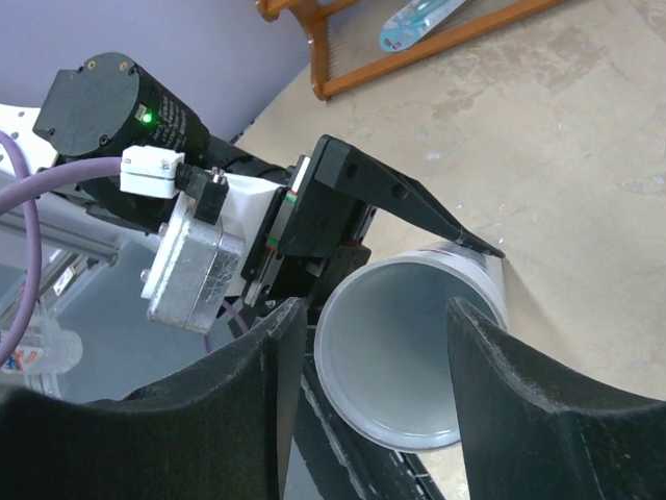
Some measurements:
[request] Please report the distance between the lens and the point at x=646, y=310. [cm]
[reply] 41.0cm
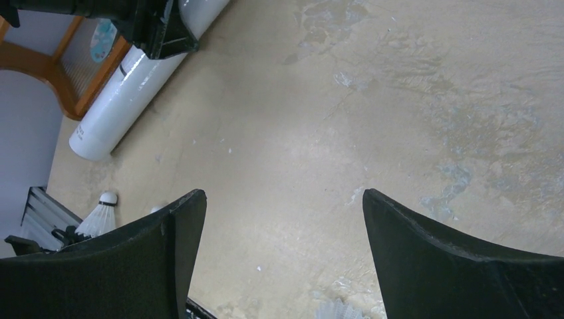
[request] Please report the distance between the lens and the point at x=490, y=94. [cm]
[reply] 27.1cm
